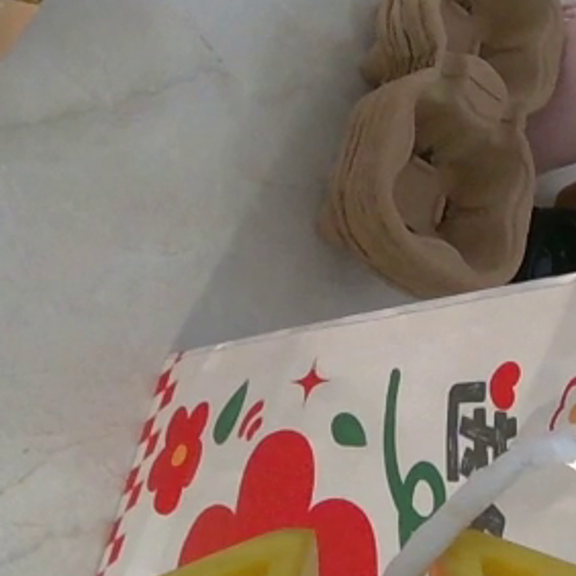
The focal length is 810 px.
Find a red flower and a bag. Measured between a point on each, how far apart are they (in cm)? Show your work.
Red flower: pixel (176, 466), depth ~ 31.3 cm
Bag: pixel (340, 427), depth ~ 22.3 cm
Difference in the image plane ~ 7.5 cm
Depth difference = 31.3 - 22.3 = 9.0 cm
Straight-line distance = sqrt(difference in the image plane**2 + depth difference**2) = sqrt(7.5**2 + 9.0**2) = 11.7 cm
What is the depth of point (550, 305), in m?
0.18
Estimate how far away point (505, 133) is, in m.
0.45
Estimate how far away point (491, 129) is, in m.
0.43
